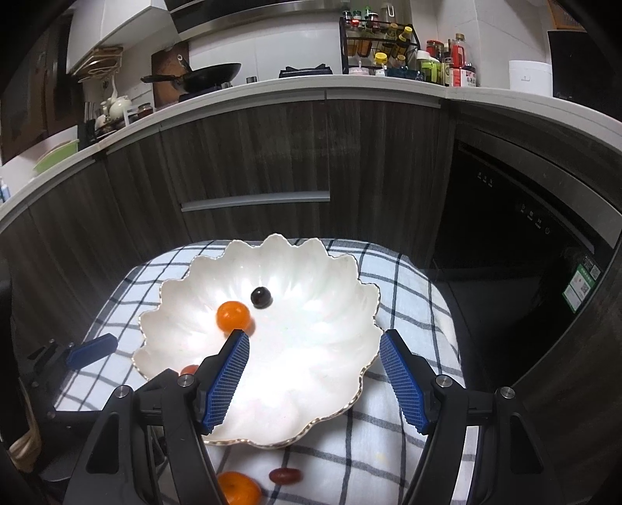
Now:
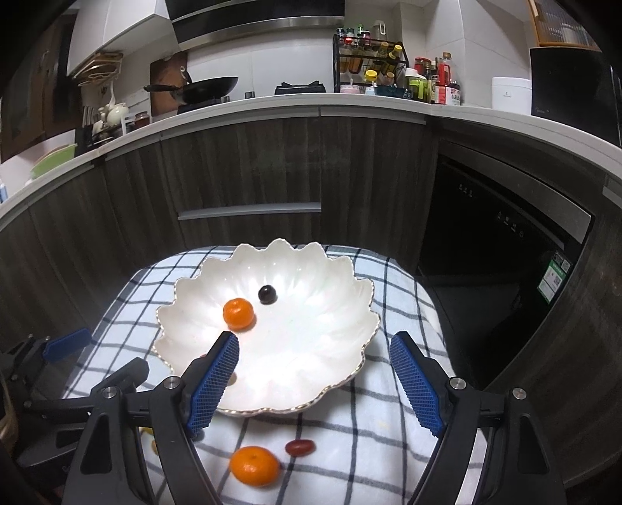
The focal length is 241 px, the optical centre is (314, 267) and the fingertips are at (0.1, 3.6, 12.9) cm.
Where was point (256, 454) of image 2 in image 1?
[235, 482]
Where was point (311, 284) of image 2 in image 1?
[309, 287]
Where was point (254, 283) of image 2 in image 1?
[247, 284]
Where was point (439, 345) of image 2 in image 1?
[453, 362]
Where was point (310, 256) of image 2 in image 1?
[309, 254]
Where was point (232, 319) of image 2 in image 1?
[226, 324]
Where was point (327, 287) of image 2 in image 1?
[327, 290]
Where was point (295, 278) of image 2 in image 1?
[292, 279]
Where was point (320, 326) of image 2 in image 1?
[317, 337]
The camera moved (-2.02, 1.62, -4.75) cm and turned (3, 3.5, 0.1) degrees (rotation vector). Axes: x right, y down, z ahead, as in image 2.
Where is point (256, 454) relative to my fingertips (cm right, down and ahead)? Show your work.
Match in image 1: (235, 482)
Lens distortion: too large to triangulate
Depth by eye ≈ 16.3 cm
Right of the camera ≈ -5.3 cm
Down from the camera ≈ 16.9 cm
From the fingertips = (right, down, depth) - fingertips = (-5.3, 16.9, 16.3) - (0.1, 3.6, 12.9) = (-5.4, 13.3, 3.4) cm
Would the fingertips close on that exact spot? no
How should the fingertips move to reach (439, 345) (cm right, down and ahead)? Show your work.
Match in image 1: (453, 362)
Lens distortion: too large to triangulate
Depth by eye ≈ 27.9 cm
Right of the camera ≈ 16.6 cm
Down from the camera ≈ 10.5 cm
From the fingertips = (right, down, depth) - fingertips = (16.6, 10.5, 27.9) - (0.1, 3.6, 12.9) = (16.5, 6.9, 15.0) cm
Would the fingertips close on that exact spot? no
